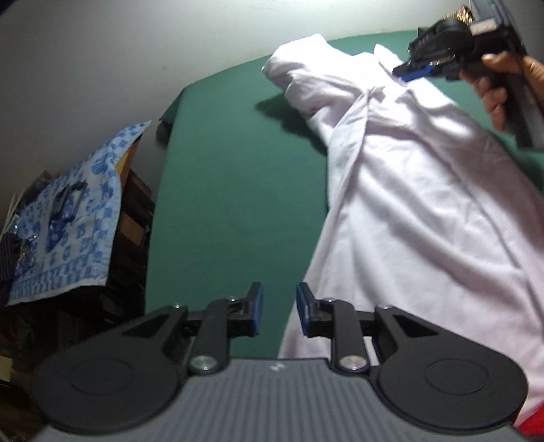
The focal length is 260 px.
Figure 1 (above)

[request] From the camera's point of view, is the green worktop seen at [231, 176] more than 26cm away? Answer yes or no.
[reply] Yes
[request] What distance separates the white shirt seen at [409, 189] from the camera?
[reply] 23.6cm
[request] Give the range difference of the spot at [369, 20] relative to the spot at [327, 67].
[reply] 18.8cm
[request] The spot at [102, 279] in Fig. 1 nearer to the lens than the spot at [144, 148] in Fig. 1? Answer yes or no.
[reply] Yes
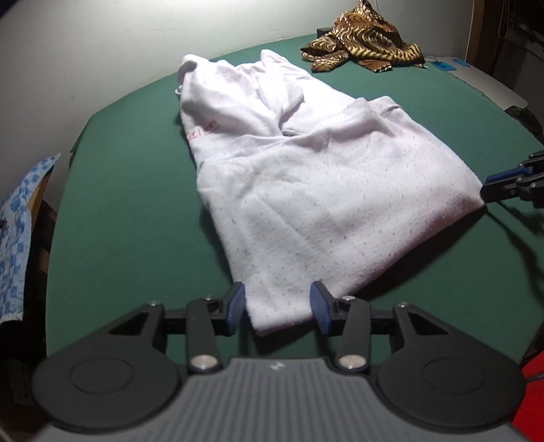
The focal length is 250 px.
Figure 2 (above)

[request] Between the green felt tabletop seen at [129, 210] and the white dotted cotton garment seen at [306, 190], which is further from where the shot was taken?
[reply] The green felt tabletop
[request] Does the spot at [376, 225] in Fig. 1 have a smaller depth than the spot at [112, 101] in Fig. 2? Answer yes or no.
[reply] Yes
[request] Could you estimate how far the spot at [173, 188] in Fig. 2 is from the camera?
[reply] 26.2cm
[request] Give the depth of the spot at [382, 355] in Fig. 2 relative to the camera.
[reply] 13.9cm
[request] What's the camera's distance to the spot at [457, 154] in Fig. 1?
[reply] 23.8cm
